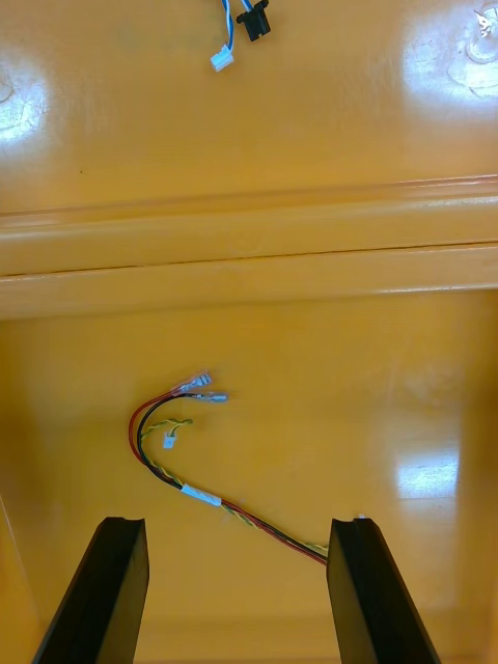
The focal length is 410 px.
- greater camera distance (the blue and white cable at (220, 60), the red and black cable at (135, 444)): The red and black cable
